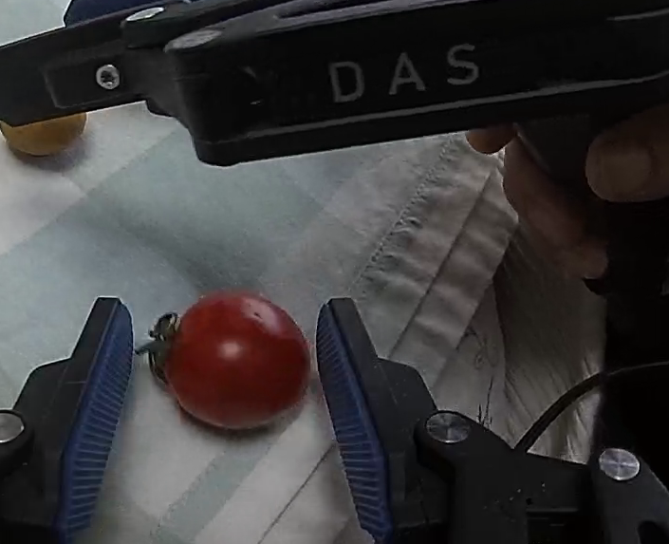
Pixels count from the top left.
distance camera to the red tomato located at (237,359): 0.12 m
point (27,327) vs point (124,359) nearer camera: Point (124,359)
farthest of point (465,406) and point (297,412): Point (465,406)
point (124,323) depth estimate: 0.11 m
distance from camera to point (643,330): 0.14 m
depth of point (271,71): 0.08 m
